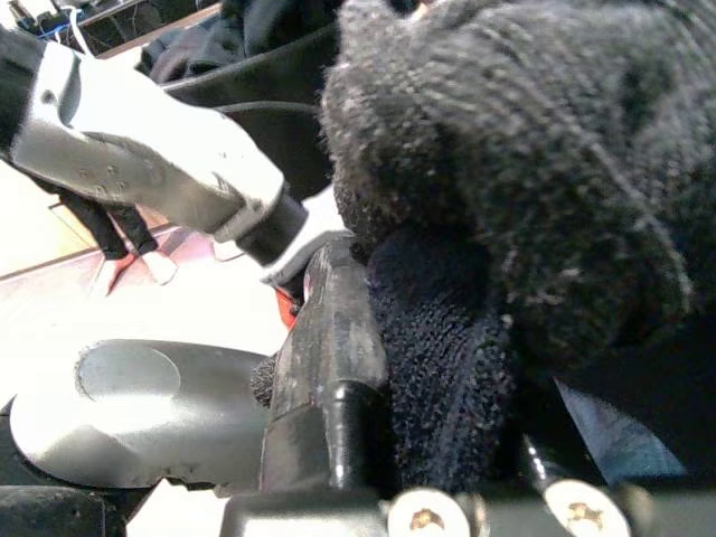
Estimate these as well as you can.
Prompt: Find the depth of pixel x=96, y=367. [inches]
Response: About 10.0 inches

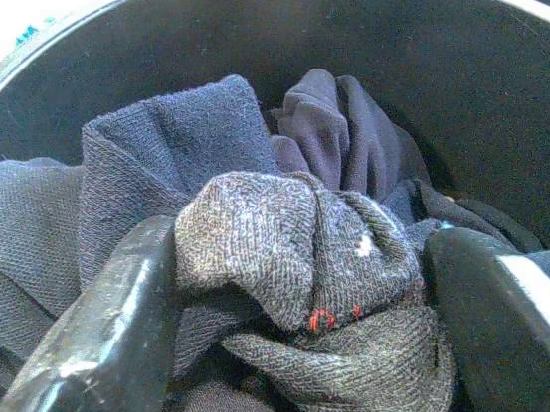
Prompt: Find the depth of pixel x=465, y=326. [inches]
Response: About 3.2 inches

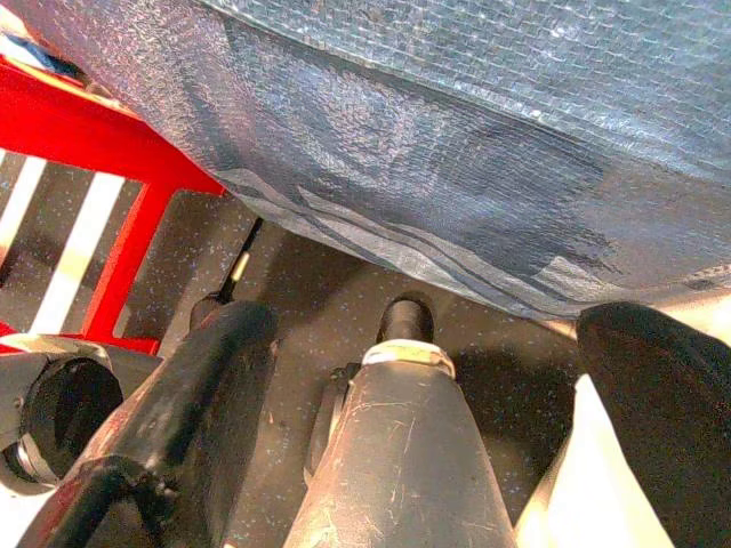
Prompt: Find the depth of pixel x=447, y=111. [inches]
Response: About 5.1 inches

